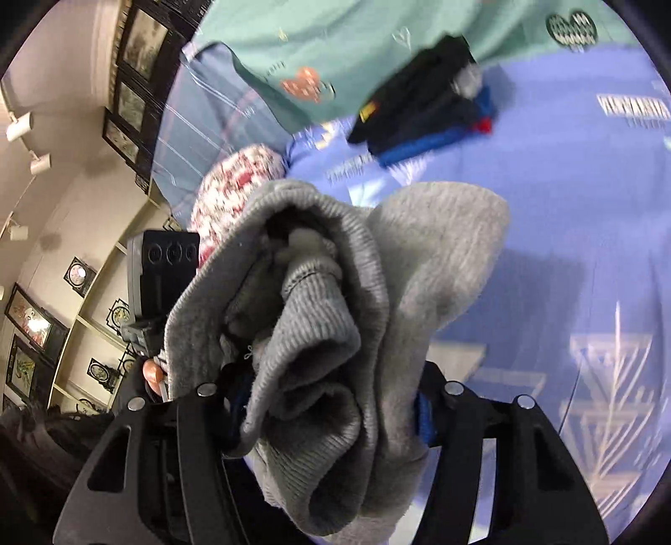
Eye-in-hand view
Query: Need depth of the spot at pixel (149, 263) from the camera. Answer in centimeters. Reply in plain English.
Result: Along the camera's viewing axis, the spot at pixel (149, 263) is 17.8 centimeters out.
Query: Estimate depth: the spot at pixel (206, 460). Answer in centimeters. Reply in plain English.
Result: Looking through the camera, the spot at pixel (206, 460) is about 4.6 centimeters away.
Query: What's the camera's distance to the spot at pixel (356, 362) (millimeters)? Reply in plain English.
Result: The spot at pixel (356, 362) sits 90 millimeters from the camera.
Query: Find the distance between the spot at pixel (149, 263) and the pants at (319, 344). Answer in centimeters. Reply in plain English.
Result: The spot at pixel (149, 263) and the pants at (319, 344) sit about 18.2 centimeters from each other.
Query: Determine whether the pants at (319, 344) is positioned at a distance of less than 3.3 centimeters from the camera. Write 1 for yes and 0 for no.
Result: 0
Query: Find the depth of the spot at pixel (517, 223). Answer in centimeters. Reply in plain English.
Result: The range from the camera to the spot at pixel (517, 223) is 22.8 centimeters.
